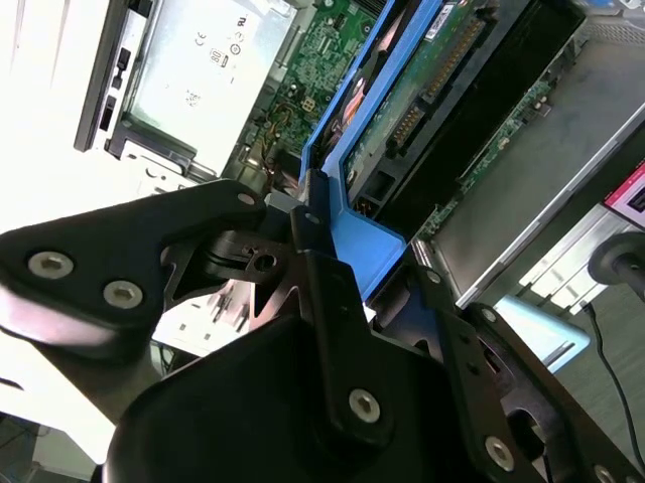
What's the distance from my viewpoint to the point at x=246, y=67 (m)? 0.268m.
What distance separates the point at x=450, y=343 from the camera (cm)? 9.2cm.
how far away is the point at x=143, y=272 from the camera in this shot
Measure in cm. 7.3cm.
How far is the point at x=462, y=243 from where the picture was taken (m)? 0.421m.
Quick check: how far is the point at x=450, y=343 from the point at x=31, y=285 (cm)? 8.3cm.
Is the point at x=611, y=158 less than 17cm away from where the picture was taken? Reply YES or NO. NO.
